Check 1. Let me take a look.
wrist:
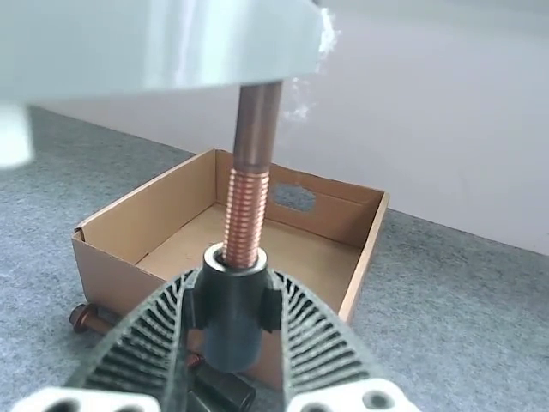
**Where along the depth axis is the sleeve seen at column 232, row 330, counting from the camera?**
approximately 11.4 centimetres

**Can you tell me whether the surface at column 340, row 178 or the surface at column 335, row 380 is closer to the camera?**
the surface at column 335, row 380

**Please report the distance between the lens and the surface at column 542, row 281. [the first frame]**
approximately 36.7 centimetres

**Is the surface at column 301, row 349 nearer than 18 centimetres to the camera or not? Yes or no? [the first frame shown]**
yes

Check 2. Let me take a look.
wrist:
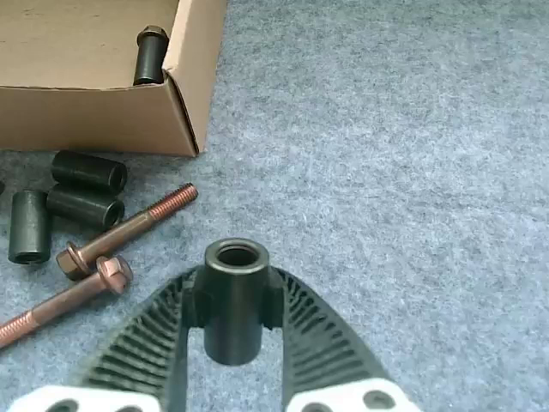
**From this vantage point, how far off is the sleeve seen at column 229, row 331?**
approximately 11.5 centimetres

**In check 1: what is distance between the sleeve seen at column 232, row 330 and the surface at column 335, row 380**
approximately 4.1 centimetres

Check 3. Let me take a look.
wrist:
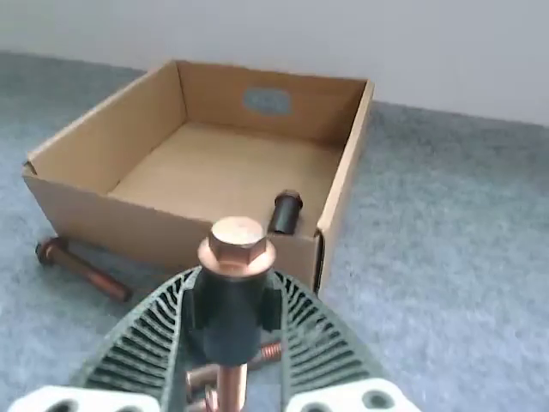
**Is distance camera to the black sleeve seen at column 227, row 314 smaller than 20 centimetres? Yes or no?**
yes

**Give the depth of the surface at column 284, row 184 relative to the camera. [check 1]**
approximately 40.2 centimetres

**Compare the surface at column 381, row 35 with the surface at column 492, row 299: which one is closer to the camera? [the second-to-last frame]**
the surface at column 492, row 299

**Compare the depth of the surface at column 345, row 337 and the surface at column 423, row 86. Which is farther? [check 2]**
the surface at column 423, row 86

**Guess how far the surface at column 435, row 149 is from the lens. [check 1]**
approximately 41.3 centimetres

